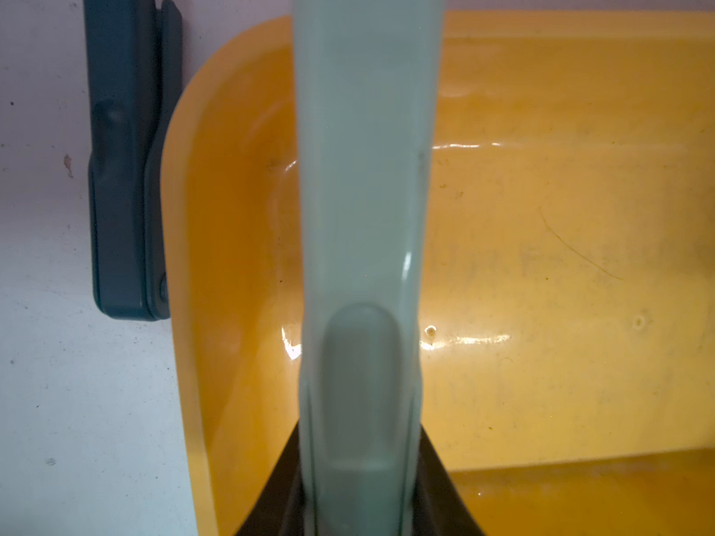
Could you estimate how far the point at x=690, y=408 is from the camera?

8.0 in

camera-to-point at x=562, y=356 minus camera-to-point at x=109, y=102?

2.7 in

What depth does the camera see the teal pliers at x=124, y=186 at?

5.0 in

How far from the camera would you say the point at x=137, y=443 is?

7.1 in

I'm wondering how far the point at x=137, y=443 is from the point at x=109, y=102.

7.0 in

Along the viewing direction, how far away is the point at x=208, y=39?

5.8 in

Of the point at x=93, y=77 and the point at x=561, y=262, which is a longer way from the camera?

The point at x=561, y=262

Distance from the point at x=562, y=356 to the point at x=208, y=39?

10.3 in

